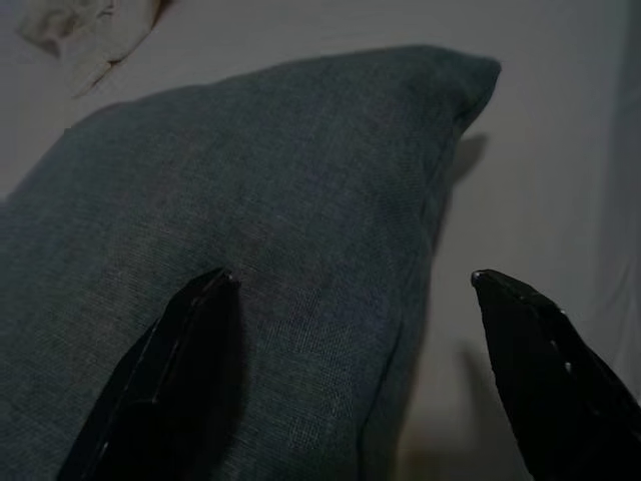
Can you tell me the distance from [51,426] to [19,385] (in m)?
0.02

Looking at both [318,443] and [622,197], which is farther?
[622,197]

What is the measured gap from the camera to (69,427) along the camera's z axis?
10.6 cm

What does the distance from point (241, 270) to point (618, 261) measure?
6.78 inches

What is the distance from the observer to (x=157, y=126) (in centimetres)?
17.0

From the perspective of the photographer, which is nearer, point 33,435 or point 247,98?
point 33,435

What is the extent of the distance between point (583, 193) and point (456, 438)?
13.4 cm

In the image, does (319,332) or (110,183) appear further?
(110,183)

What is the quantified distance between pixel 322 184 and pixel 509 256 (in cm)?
11.0

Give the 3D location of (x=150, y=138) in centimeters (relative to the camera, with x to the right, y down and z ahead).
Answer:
(-7.1, -4.1, 16.5)

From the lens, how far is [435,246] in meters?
0.21

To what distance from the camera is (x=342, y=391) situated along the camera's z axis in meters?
0.11

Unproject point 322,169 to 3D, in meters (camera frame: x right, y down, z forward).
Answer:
(-0.001, -0.025, 0.146)

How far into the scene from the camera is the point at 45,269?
0.14 m

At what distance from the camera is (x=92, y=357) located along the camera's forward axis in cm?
11.4

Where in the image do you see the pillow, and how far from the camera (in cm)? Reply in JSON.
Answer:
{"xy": [271, 200], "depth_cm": 13.6}

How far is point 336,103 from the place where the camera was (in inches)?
6.50

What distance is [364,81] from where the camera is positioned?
17.1cm
